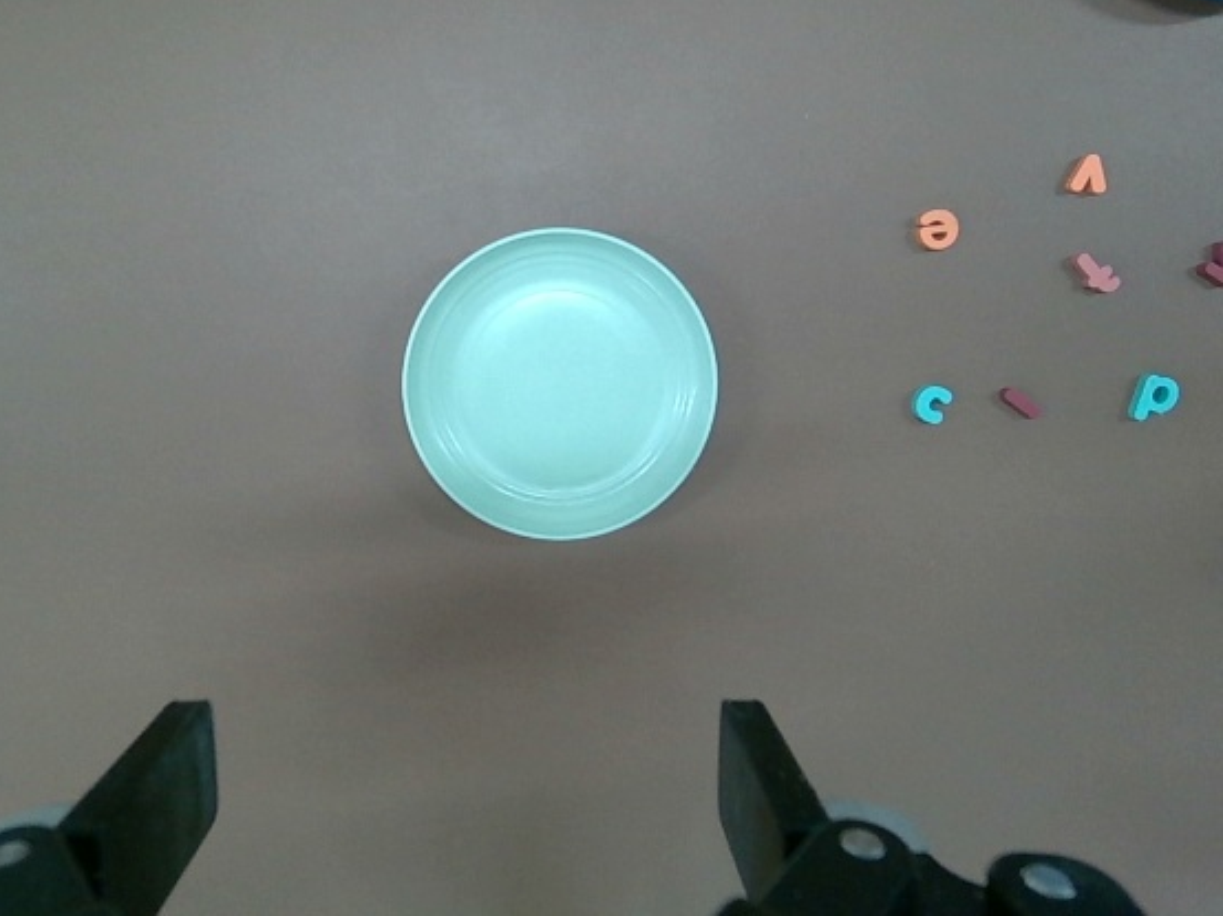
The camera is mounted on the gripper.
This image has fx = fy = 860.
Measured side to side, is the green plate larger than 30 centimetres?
no
